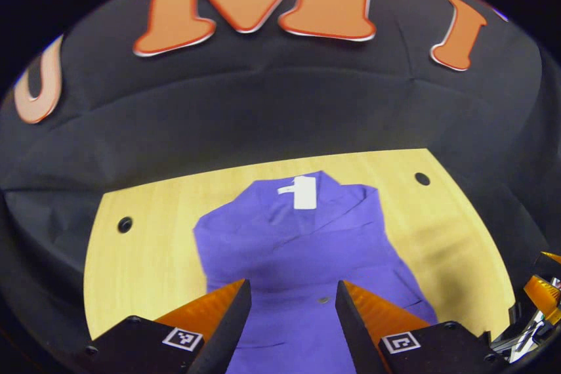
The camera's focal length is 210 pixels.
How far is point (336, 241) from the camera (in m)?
0.423
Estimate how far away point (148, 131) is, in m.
0.343
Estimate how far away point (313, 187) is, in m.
0.515
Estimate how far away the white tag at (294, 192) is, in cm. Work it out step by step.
Physical size ≈ 9.3 cm
Edge pixels: (277, 192), (315, 192)
Size in pixels = 315 - 277 = 38 px
Depth = focal length * physical size / size in pixels = 210 * 9.3 / 38 = 51.4 cm
